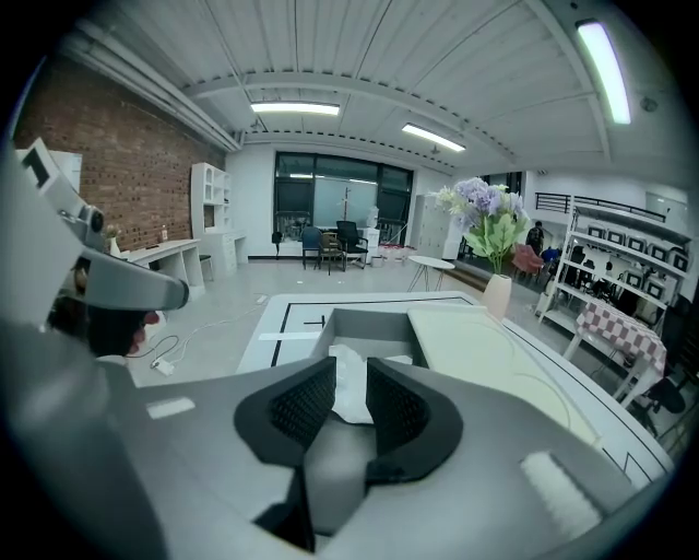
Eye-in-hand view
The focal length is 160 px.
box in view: Y.
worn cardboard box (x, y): No worn cardboard box visible.
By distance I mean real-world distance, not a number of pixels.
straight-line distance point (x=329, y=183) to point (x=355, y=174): 0.65 m.
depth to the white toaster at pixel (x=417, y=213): No white toaster in view.
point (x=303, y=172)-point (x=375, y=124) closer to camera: Point (x=375, y=124).
